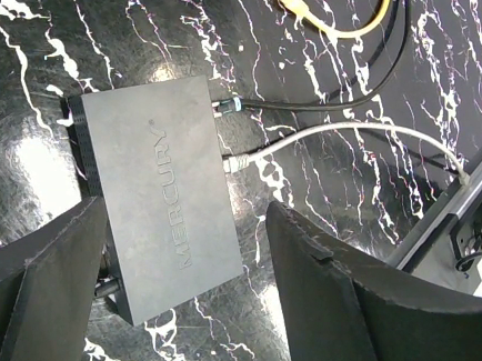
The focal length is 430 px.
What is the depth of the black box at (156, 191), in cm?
30.2
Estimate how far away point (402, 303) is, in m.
0.07
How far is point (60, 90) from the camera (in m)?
0.29
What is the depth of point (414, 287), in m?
0.08
